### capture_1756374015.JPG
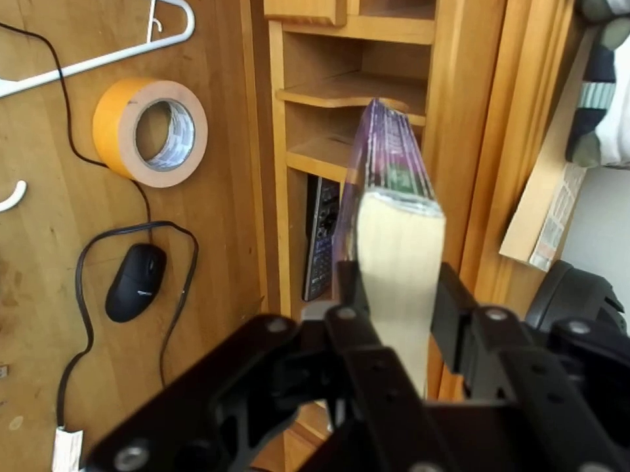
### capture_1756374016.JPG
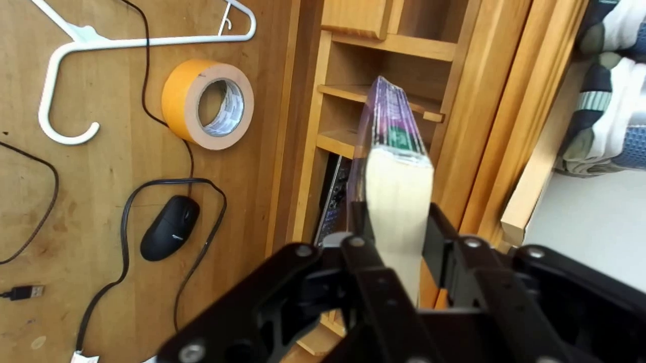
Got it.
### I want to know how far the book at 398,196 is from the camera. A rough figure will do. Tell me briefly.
158 mm from the camera.

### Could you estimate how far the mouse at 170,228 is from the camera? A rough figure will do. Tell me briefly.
Estimated at 531 mm.

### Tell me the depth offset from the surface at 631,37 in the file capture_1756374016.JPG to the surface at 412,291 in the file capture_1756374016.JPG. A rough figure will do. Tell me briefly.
Approximately -110 mm.

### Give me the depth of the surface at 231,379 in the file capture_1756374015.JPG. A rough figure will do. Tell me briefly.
Close to 99 mm.

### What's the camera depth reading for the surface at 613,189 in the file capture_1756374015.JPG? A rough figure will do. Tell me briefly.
Roughly 535 mm.

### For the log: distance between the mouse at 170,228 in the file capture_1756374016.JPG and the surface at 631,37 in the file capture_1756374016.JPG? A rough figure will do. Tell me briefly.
Approximately 545 mm.

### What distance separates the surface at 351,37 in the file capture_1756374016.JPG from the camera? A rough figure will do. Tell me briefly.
445 mm from the camera.

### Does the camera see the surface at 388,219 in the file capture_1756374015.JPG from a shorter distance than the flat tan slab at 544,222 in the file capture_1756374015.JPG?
yes

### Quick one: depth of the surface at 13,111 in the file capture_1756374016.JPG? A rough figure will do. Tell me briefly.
Depth: 362 mm.

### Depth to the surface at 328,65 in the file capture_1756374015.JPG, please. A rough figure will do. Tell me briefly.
It's about 536 mm away.

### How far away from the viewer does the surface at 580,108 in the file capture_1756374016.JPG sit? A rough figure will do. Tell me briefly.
Close to 280 mm.

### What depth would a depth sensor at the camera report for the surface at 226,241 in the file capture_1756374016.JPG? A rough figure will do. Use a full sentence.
The surface at 226,241 in the file capture_1756374016.JPG sits about 672 mm away.

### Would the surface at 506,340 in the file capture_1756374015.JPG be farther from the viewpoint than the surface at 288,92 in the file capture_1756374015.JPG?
no

